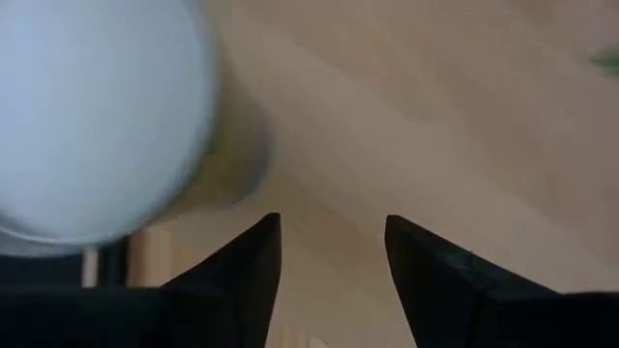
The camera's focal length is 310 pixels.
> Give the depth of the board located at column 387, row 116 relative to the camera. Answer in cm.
The board located at column 387, row 116 sits about 15.9 centimeters away.
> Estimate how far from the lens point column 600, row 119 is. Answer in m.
It's roughly 0.160 meters from the lens.
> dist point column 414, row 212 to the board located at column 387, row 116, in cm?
Estimated: 5.0 centimeters.
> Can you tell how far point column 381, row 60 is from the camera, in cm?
It's roughly 15.9 centimeters from the lens.
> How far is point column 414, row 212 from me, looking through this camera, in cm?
The depth is 15.8 centimeters.
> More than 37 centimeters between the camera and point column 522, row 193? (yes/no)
no
